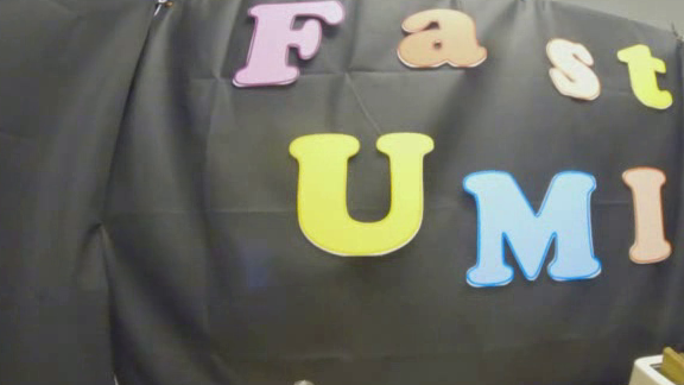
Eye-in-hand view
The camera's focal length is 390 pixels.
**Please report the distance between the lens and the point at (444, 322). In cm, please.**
Maybe 85.6 centimetres.

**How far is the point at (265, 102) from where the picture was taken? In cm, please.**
About 99.0 centimetres.

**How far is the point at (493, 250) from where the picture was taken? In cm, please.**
Somewhere near 87.5 centimetres.

